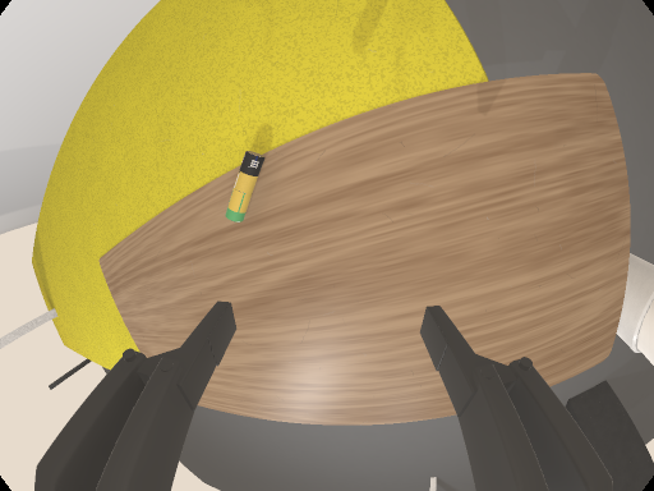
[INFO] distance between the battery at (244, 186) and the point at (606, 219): 27.6 centimeters
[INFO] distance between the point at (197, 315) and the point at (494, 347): 27.8 centimeters
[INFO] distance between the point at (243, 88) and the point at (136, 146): 15.1 centimeters
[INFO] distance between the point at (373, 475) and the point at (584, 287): 204.9 centimeters
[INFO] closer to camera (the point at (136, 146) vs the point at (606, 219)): the point at (606, 219)
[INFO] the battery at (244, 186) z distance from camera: 15.9 centimeters
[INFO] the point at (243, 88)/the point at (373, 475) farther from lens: the point at (373, 475)
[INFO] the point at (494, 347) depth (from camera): 15.4 centimeters
